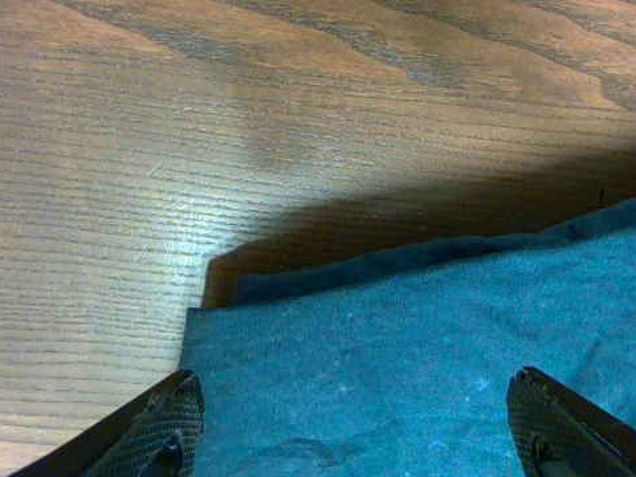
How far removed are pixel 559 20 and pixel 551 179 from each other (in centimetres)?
6.3

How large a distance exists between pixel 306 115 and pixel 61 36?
0.089m

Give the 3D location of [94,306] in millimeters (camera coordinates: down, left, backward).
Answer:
(29, 95, -193)

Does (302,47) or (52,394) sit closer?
(302,47)

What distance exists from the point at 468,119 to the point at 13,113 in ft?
0.563

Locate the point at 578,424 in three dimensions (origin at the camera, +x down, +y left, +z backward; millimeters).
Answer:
(30, -42, -65)

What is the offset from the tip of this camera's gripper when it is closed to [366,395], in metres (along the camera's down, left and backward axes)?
(0.030, -0.012, -0.078)

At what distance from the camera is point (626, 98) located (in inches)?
6.59

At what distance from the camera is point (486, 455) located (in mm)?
190

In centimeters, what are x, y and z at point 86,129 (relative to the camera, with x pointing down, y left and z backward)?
(-4.1, 8.6, -16.9)

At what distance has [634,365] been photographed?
0.170 m

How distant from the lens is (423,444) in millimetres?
188

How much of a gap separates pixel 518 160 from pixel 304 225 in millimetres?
95

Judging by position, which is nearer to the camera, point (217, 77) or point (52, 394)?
point (217, 77)

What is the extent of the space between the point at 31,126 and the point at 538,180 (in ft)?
0.663

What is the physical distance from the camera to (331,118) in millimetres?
169

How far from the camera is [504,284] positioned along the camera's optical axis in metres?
0.152

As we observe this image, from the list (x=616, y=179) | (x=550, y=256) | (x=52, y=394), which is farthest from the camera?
(x=52, y=394)

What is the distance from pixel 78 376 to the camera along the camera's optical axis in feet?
0.670

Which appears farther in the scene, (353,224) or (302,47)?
(353,224)

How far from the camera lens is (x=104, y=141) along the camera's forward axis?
0.170 m

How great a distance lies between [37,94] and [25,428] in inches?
6.03

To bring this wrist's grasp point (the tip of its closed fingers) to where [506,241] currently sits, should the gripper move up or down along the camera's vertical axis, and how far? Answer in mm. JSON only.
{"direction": "up", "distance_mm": 33}

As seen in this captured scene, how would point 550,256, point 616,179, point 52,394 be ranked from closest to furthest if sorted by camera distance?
point 550,256, point 616,179, point 52,394

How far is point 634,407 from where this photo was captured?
6.97 inches

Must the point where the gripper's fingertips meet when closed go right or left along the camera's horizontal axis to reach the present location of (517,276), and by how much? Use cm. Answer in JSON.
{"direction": "right", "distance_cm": 6.5}

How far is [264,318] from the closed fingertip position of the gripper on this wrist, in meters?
0.070
